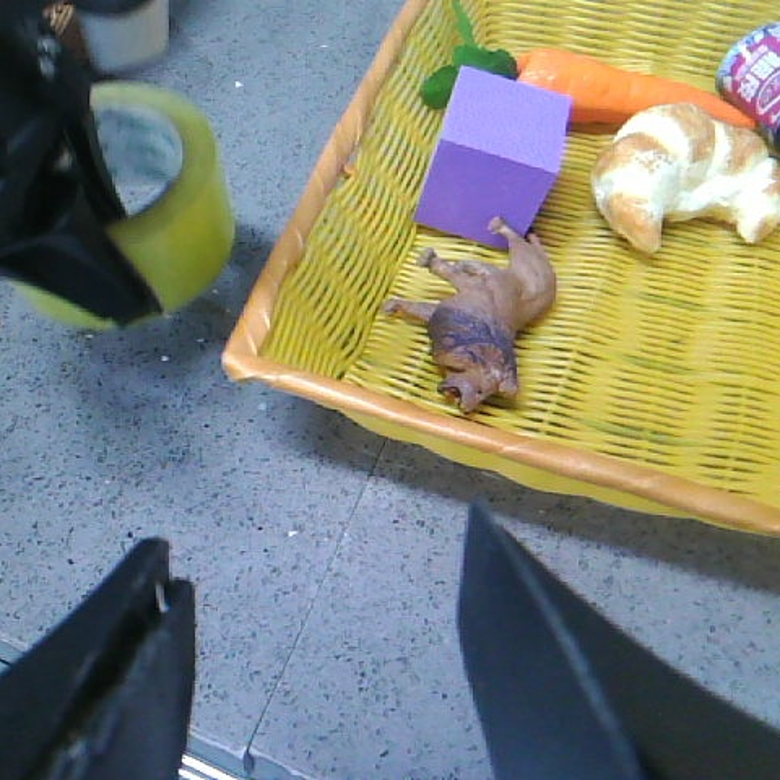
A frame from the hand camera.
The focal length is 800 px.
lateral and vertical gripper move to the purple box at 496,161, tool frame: 8.7 centimeters right and 2.9 centimeters up
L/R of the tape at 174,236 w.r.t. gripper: Left
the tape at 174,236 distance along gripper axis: 23.2 centimeters
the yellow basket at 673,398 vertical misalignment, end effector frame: 7.3 centimeters down
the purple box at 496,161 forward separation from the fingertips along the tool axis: 30.2 centimeters
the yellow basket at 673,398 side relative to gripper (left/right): Right
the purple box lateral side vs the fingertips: Right
